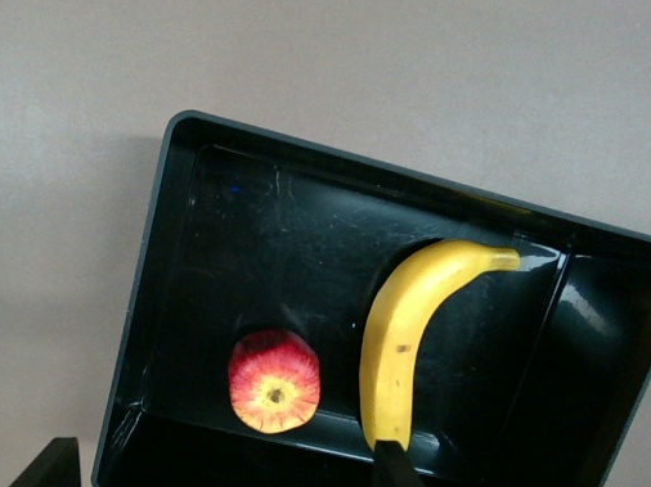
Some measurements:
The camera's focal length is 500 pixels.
<question>If a strip of tape covers one side edge of the picture far enough to hide the small red apple at pixel (x=272, y=368) but not the banana at pixel (x=443, y=266), which edge is it on: left or right?</question>
<answer>left</answer>
<question>Which side edge of the image, right or left, would the banana at pixel (x=443, y=266) reach if pushed sideways along the longest route out?</question>
<answer>left</answer>
